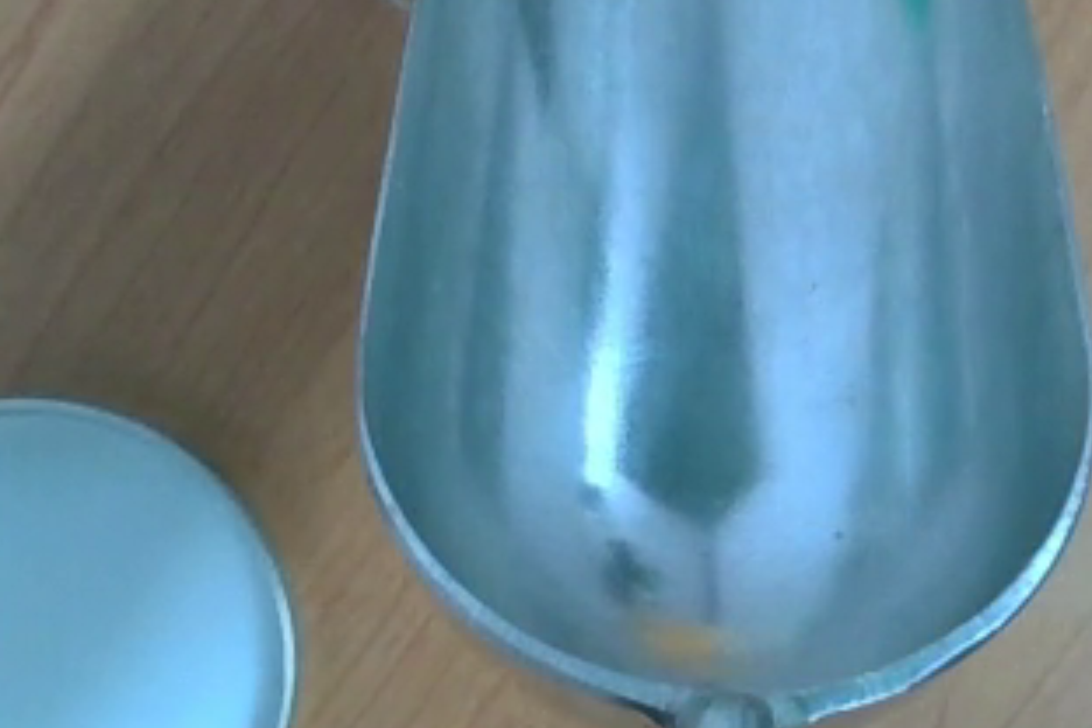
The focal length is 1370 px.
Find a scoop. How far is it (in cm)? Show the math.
Location: (726, 365)
Endpoints: (379, 488), (1083, 488)
Apparent size = 1083 - 379 = 704 px
True size ~ 5.2 cm
Distance = focal length * true size / apparent size = 1370 * 5.2 / 704 = 10.1 cm
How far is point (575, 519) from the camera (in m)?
0.107
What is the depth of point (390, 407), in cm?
10.3
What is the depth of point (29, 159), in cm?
22.8
